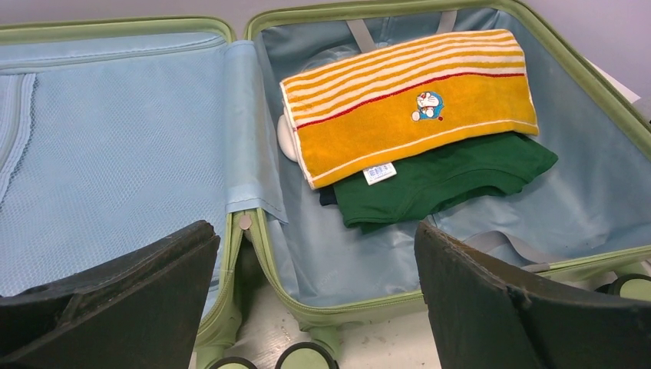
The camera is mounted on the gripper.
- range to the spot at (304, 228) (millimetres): 403
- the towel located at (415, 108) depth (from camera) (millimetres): 411
